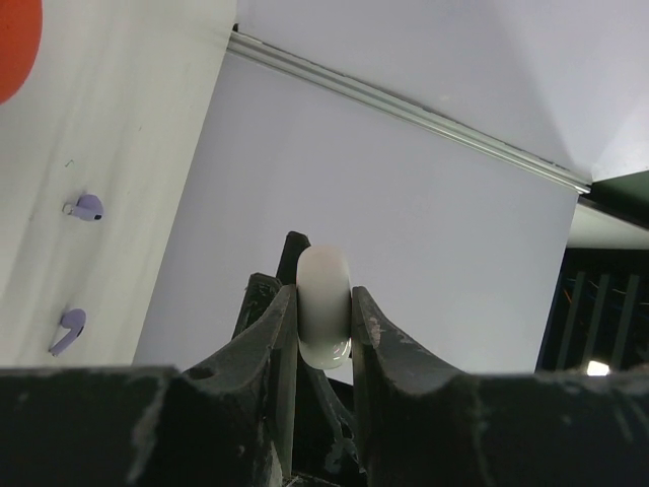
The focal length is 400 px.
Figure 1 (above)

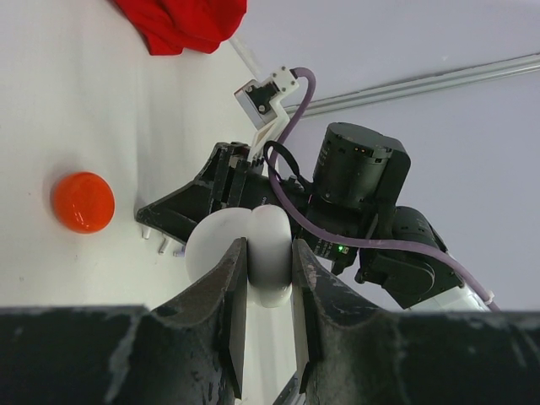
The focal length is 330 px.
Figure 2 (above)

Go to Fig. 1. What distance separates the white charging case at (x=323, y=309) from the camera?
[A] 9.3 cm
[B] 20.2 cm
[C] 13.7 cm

C

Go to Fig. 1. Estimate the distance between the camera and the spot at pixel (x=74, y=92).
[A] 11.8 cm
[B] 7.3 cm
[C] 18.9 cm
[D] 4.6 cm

C

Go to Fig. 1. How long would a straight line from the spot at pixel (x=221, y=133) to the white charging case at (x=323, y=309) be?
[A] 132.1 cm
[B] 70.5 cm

B

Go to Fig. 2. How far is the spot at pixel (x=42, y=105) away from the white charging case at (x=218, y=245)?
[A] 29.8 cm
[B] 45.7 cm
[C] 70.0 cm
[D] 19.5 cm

D

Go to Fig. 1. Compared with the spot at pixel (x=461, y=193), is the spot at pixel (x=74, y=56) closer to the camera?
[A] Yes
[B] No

A

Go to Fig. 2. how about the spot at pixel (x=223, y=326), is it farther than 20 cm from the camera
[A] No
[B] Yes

A

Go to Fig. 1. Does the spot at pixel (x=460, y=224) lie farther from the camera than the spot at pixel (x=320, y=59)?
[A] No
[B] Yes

B

